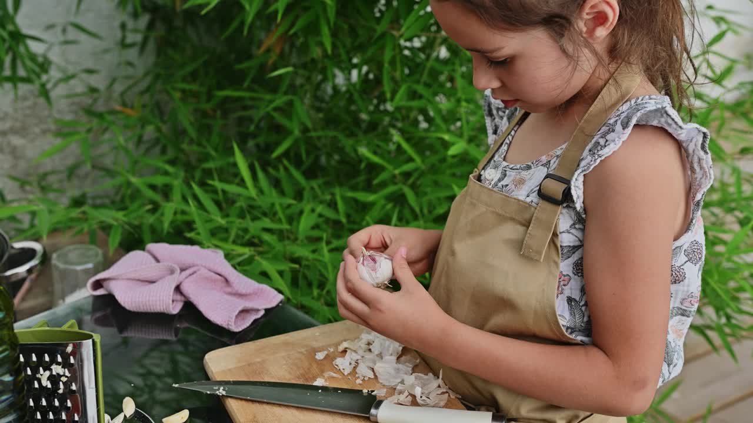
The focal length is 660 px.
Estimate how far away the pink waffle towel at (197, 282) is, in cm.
116.5
